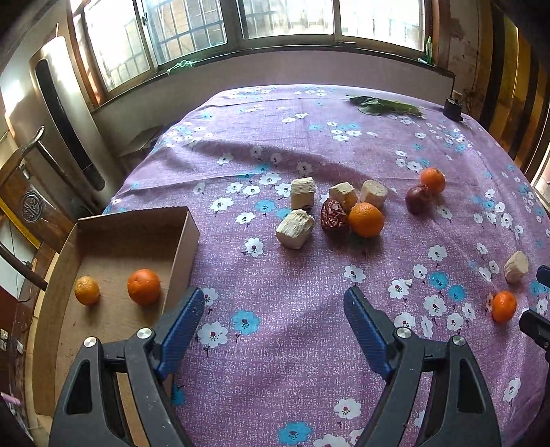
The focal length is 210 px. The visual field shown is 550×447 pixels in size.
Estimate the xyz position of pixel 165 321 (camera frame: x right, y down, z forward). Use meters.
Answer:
(-0.048, 0.040, 0.078)

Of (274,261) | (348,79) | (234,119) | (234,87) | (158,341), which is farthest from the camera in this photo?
(234,87)

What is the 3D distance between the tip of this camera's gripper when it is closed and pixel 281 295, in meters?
0.047

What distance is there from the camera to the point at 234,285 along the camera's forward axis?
7.15 inches

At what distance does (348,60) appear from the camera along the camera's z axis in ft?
2.703

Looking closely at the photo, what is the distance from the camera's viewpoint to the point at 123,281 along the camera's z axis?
0.595 ft

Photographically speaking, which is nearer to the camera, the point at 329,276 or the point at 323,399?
the point at 323,399

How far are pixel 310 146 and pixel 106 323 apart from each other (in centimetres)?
35.3

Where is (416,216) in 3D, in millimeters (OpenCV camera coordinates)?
(159, -17, 198)

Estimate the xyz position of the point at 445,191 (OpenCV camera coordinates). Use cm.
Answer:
(24.1, -5.7, 22.1)

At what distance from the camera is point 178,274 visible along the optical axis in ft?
0.532

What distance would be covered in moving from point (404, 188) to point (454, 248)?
0.103 m

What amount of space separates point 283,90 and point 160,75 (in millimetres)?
1102

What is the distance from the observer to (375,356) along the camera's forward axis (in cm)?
6.7

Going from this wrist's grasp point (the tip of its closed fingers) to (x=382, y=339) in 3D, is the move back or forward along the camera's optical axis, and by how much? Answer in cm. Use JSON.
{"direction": "back", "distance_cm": 6.3}

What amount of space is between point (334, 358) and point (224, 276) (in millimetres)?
118

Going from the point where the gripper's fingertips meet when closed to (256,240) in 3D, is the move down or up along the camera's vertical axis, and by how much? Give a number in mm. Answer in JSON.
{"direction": "up", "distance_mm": 26}

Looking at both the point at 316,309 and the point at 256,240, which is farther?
the point at 256,240

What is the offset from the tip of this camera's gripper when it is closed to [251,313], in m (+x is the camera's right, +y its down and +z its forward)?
(-0.019, 0.033, 0.035)

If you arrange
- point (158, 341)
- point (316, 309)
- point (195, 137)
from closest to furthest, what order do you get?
1. point (158, 341)
2. point (316, 309)
3. point (195, 137)

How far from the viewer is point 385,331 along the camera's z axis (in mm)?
71

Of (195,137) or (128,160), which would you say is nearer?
(195,137)

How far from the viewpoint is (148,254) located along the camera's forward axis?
0.201 meters

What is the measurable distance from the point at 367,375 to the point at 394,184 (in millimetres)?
221

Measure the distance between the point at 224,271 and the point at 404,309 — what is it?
6.32 inches

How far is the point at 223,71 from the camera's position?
97.0 cm

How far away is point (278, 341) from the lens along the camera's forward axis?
0.147 meters
